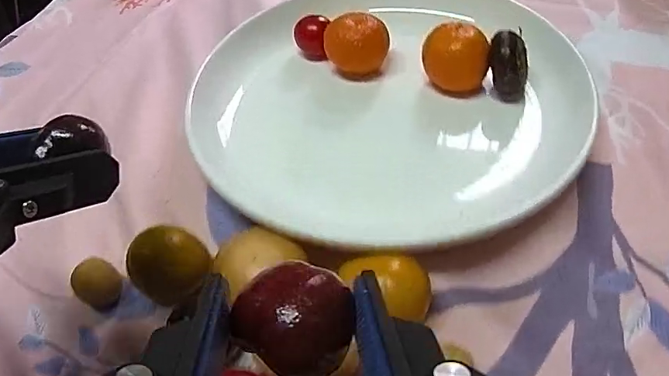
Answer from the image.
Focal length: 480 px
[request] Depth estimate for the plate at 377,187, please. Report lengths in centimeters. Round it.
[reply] 26 centimeters
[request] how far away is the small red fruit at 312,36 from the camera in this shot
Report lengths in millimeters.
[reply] 338 millimeters
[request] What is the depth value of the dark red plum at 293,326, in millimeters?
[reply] 105 millimeters
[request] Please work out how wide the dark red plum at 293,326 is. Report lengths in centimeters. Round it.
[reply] 3 centimeters
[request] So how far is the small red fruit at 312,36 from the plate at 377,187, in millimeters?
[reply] 136 millimeters
